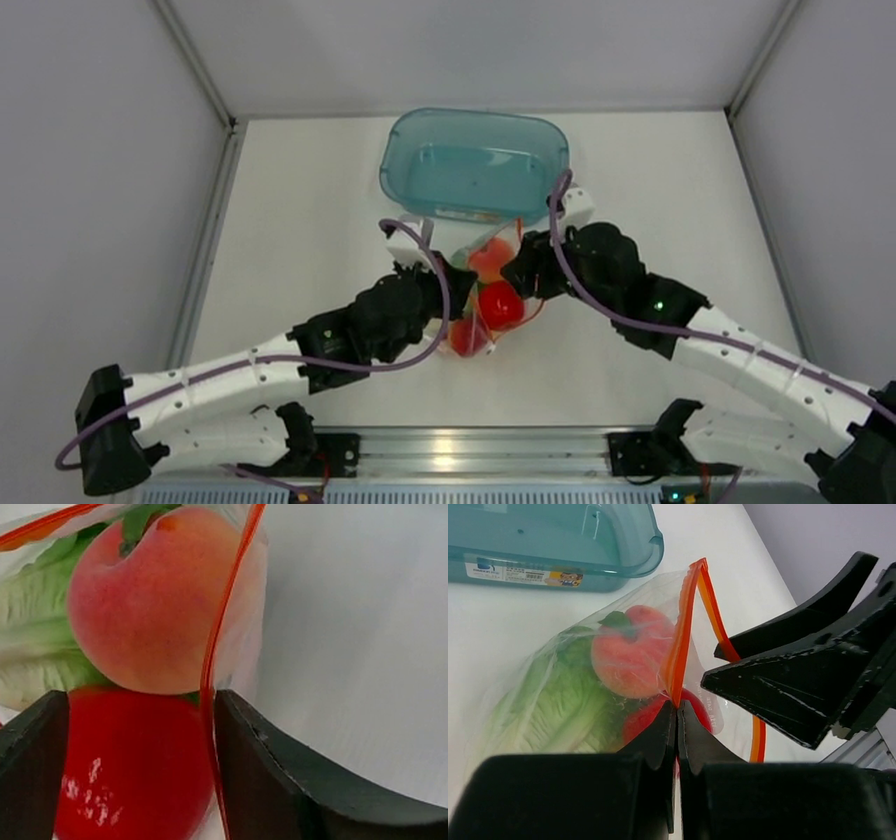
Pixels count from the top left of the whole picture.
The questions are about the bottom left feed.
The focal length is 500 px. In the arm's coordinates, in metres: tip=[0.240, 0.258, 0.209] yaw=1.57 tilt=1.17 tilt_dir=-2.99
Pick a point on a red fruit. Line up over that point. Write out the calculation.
Red fruit: at (127, 792)
Going straight down, the gripper lands at: (182, 715)
Offset right in the picture: about -0.018 m
Offset up in the picture: about -0.028 m
Picture right, in the arm's axes = (cos(yaw), sin(yaw)) = (cos(1.57), sin(1.57)) = (0.001, 1.000)
Picture up, in the arm's axes = (-sin(yaw), cos(yaw)) = (-1.000, 0.001)
Move = offset right * picture right + offset up * picture up = -0.018 * (0.001, 1.000) + (-0.028) * (-1.000, 0.001) = (0.028, -0.018) m
New position = tip + move = (0.240, 0.258) + (0.028, -0.018) = (0.268, 0.240) m
Length of the move = sqrt(0.028^2 + (-0.018)^2) = 0.033 m
Lined up already (within 0.02 m)? 0.033 >= 0.02, so no
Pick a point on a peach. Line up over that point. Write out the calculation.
Peach: at (152, 610)
Going straight down, the gripper lands at: (182, 715)
Offset right in the picture: about -0.002 m
Offset up in the picture: about 0.034 m
Picture right, in the arm's axes = (cos(yaw), sin(yaw)) = (cos(1.57), sin(1.57)) = (0.001, 1.000)
Picture up, in the arm's axes = (-sin(yaw), cos(yaw)) = (-1.000, 0.001)
Move = offset right * picture right + offset up * picture up = -0.002 * (0.001, 1.000) + 0.034 * (-1.000, 0.001) = (-0.034, -0.002) m
New position = tip + move = (0.240, 0.258) + (-0.034, -0.002) = (0.206, 0.256) m
Length of the move = sqrt((-0.034)^2 + (-0.002)^2) = 0.034 m
Lined up already (within 0.02 m)? 0.034 >= 0.02, so no
